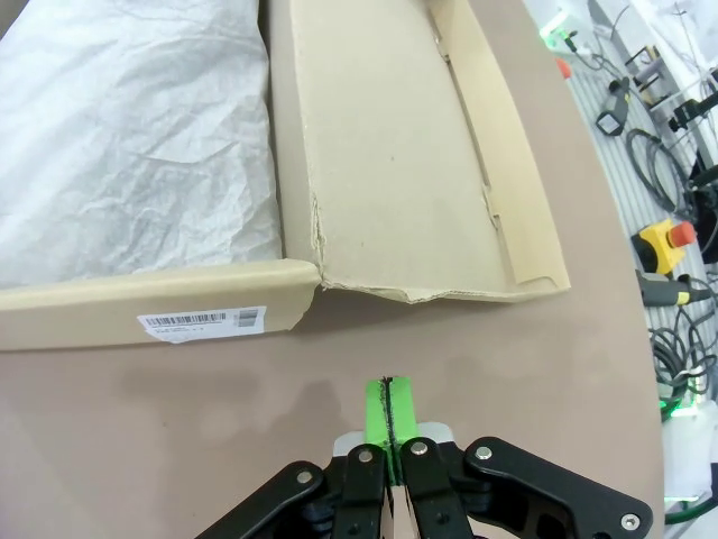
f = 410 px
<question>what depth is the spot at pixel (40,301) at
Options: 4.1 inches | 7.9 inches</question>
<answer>4.1 inches</answer>
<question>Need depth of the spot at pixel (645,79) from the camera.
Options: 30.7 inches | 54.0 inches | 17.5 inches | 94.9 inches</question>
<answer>30.7 inches</answer>
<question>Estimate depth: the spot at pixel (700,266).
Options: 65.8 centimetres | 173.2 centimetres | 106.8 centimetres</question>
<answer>65.8 centimetres</answer>
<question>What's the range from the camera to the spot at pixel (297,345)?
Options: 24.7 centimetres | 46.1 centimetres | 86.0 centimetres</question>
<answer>24.7 centimetres</answer>
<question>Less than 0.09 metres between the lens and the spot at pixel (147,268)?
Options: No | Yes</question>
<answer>No</answer>
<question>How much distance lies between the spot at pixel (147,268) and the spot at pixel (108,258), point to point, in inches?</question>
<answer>0.8 inches.</answer>
